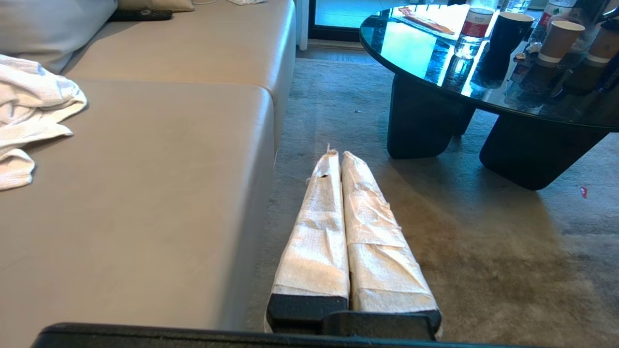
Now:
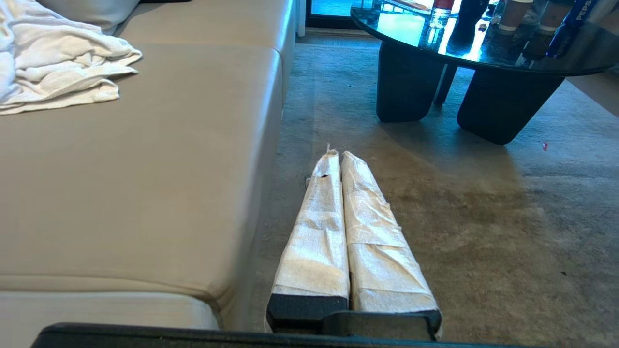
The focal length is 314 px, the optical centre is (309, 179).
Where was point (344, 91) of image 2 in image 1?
[349, 118]
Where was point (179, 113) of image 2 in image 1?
[113, 209]
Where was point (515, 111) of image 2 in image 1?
[553, 155]
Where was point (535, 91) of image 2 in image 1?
[581, 135]
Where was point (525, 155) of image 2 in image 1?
[562, 204]
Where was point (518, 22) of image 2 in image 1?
[563, 53]
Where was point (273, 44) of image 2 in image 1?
[264, 81]
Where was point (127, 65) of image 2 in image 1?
[63, 120]
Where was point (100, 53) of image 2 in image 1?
[27, 103]
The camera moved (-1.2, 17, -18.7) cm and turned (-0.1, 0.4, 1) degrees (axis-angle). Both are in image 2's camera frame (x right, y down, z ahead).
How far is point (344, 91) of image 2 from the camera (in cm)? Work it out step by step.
Same point in image 1: (349, 118)
Lens distortion: small
Corrected for the turn = (349, 118) rotated by (0.1, -0.4, -1) degrees = (346, 117)
Shift in y = 117 - 91 = 26 px
Pixels from centre = 117 - 179 = -62 px
Depth = (focal length * move down - pixels from centre * move ahead) / shift = (314 * 17 - (-62) * (-18.7)) / 26 = (5338 - 1159.4) / 26 = 4178.6 / 26 = 160.7 cm
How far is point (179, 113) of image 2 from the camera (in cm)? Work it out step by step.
Same point in image 1: (113, 209)
Lens distortion: small
Corrected for the turn = (113, 209) rotated by (0.1, -0.4, -1) degrees = (111, 212)
Shift in y = 212 - 113 = 99 px
Pixels from centre = 212 - 179 = 33 px
Depth = (focal length * move down - pixels from centre * move ahead) / shift = (314 * 17 - 33 * (-18.7)) / 99 = (5338 - (-617.1)) / 99 = 5955.1 / 99 = 60.2 cm
